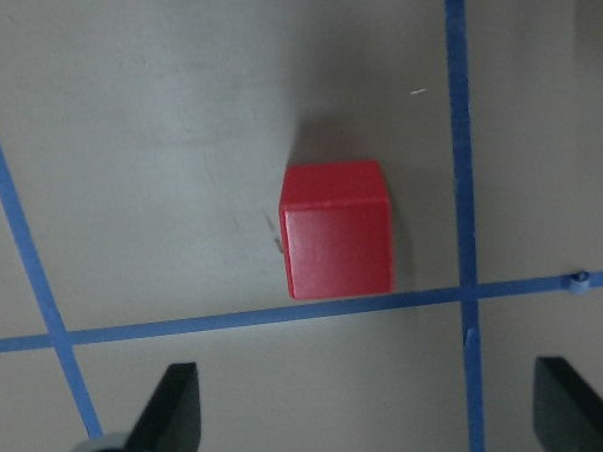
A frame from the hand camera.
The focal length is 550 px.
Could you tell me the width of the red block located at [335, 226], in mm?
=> 49 millimeters
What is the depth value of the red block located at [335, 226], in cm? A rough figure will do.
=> 25 centimeters
